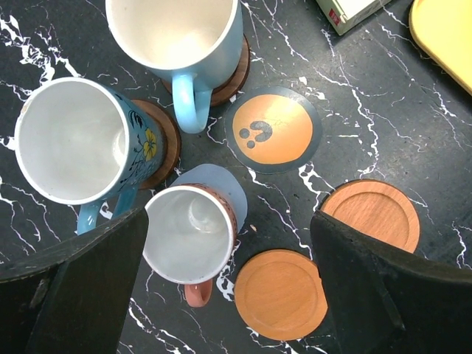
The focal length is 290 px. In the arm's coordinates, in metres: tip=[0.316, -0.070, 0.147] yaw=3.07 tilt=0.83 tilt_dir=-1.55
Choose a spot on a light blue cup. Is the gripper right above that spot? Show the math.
Light blue cup: pixel (87, 150)
Where the gripper would land: (244, 192)
Error right in the image: about -0.134 m
Error up in the image: about 0.039 m
Image right, in the arm's axes = (cos(yaw), sin(yaw)) = (cos(3.07), sin(3.07)) = (-0.997, 0.072)
Image up, in the arm's axes = (-sin(yaw), cos(yaw)) = (-0.072, -0.997)
Move = error right * image right + error up * image up = -0.134 * (-0.997, 0.072) + 0.039 * (-0.072, -0.997) = (0.131, -0.049) m
Goal = tip + move = (0.316, -0.070) + (0.131, -0.049) = (0.447, -0.119) m
Distance to move = sqrt(0.131^2 + (-0.049)^2) = 0.140 m
Lined up (within 0.02 m)? 0.140 >= 0.02, so no
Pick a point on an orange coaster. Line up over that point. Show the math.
Orange coaster: pixel (279, 294)
Where the gripper would land: (244, 192)
Error right in the image: about 0.034 m
Error up in the image: about -0.098 m
Image right, in the arm's axes = (cos(yaw), sin(yaw)) = (cos(3.07), sin(3.07)) = (-0.997, 0.072)
Image up, in the arm's axes = (-sin(yaw), cos(yaw)) = (-0.072, -0.997)
Move = error right * image right + error up * image up = 0.034 * (-0.997, 0.072) + (-0.098) * (-0.072, -0.997) = (-0.027, 0.100) m
Goal = tip + move = (0.316, -0.070) + (-0.027, 0.100) = (0.289, 0.030) m
Distance to move = sqrt((-0.027)^2 + 0.100^2) = 0.104 m
Lined up before moving (within 0.02 m)? 0.104 >= 0.02, so no
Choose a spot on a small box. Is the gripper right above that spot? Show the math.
Small box: pixel (344, 14)
Where the gripper would land: (244, 192)
Error right in the image: about 0.083 m
Error up in the image: about 0.145 m
Image right, in the arm's axes = (cos(yaw), sin(yaw)) = (cos(3.07), sin(3.07)) = (-0.997, 0.072)
Image up, in the arm's axes = (-sin(yaw), cos(yaw)) = (-0.072, -0.997)
Move = error right * image right + error up * image up = 0.083 * (-0.997, 0.072) + 0.145 * (-0.072, -0.997) = (-0.093, -0.139) m
Goal = tip + move = (0.316, -0.070) + (-0.093, -0.139) = (0.223, -0.209) m
Distance to move = sqrt((-0.093)^2 + (-0.139)^2) = 0.167 m
Lined up (within 0.02 m)? 0.167 >= 0.02, so no
